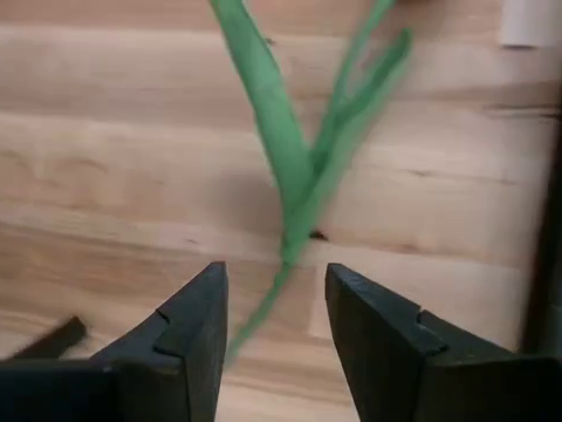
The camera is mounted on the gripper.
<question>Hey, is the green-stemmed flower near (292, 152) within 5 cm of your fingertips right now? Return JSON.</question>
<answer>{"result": false}</answer>
